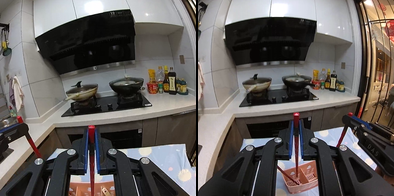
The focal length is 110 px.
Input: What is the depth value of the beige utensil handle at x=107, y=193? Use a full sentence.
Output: The beige utensil handle at x=107, y=193 lies at roughly 189mm from the camera.
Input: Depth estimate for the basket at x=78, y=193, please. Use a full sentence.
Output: From the lens, the basket at x=78, y=193 is about 185mm away.
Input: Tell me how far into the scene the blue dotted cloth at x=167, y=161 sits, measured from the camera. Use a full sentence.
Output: Seen from the camera, the blue dotted cloth at x=167, y=161 lies at a depth of 310mm.
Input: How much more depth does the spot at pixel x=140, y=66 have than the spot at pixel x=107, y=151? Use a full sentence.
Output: The distance from the camera to the spot at pixel x=140, y=66 minus the distance to the spot at pixel x=107, y=151 comes out to 1030mm.
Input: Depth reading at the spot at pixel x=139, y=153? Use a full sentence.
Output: The distance from the camera to the spot at pixel x=139, y=153 is 399mm.
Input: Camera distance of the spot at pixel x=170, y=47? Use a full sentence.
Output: Measured from the camera, the spot at pixel x=170, y=47 is 956mm away.
